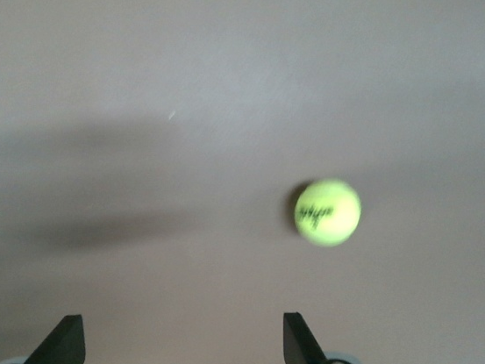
the tennis ball at (328,207) est. width - 6.5 cm
the tennis ball at (328,207) camera range - 34.3 cm
